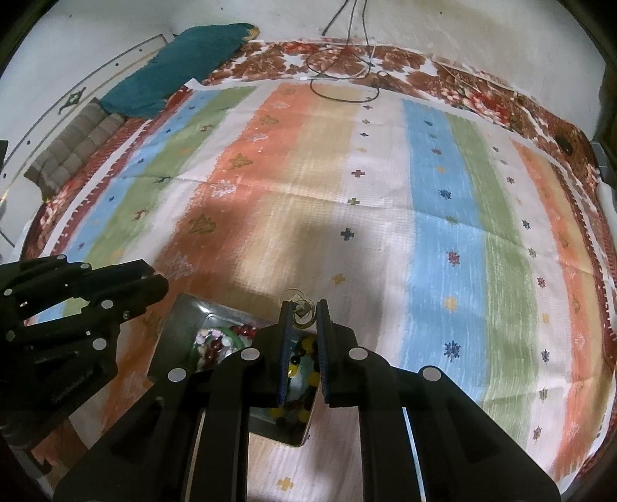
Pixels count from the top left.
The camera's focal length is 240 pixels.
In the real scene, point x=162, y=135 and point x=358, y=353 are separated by 60.8 centimetres, point to point.
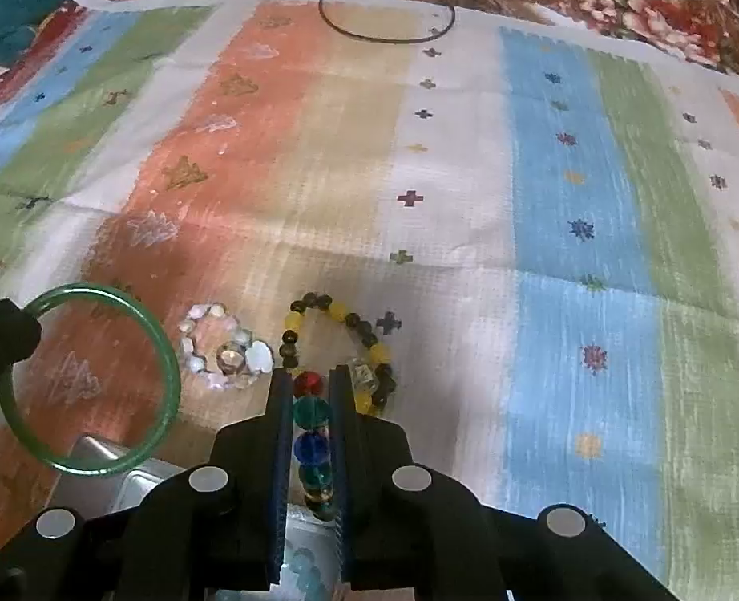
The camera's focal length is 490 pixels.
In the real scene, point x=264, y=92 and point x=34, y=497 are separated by 41.1 centimetres, point to point.
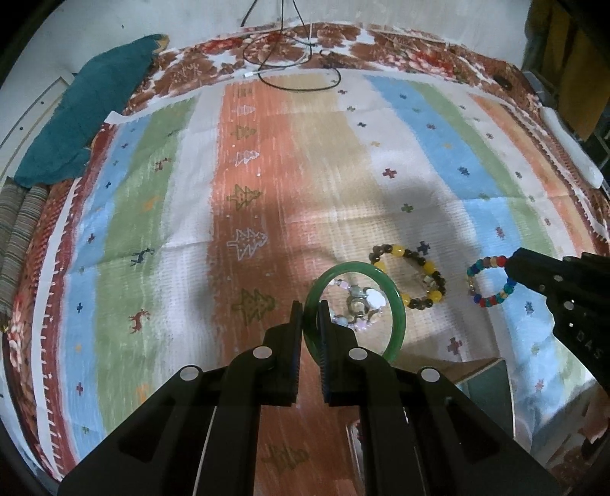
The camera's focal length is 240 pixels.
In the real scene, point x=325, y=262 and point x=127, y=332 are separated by 23.9 centimetres, point to point.
